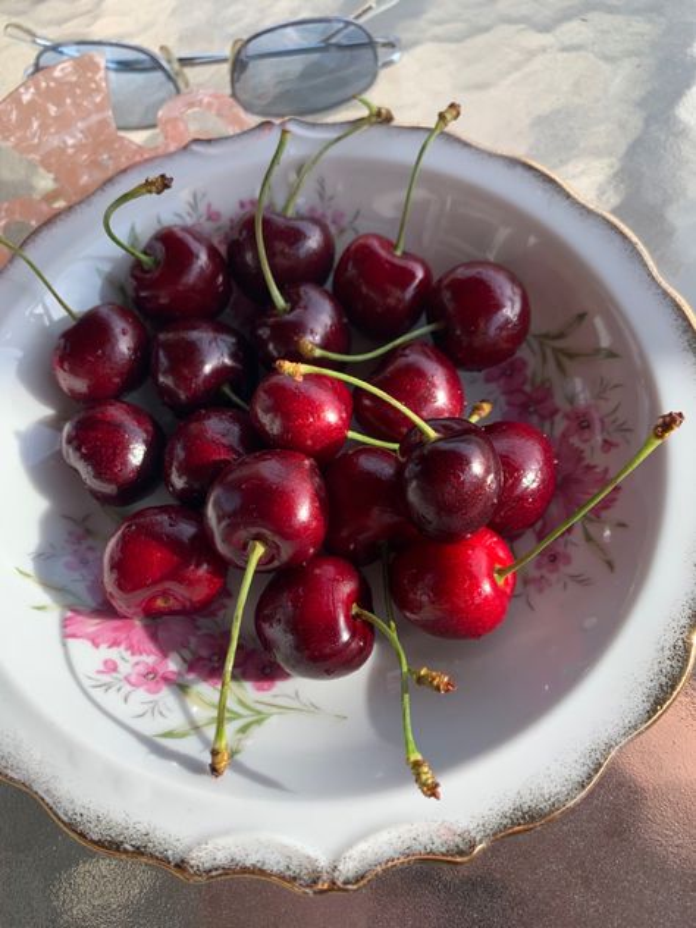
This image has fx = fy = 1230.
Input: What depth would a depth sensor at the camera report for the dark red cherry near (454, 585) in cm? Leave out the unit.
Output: 25.5
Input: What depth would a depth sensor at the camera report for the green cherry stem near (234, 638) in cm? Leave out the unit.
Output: 23.8
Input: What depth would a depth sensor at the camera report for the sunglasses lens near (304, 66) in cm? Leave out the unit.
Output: 39.2
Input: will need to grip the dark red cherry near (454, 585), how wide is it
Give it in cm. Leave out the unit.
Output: 2.6
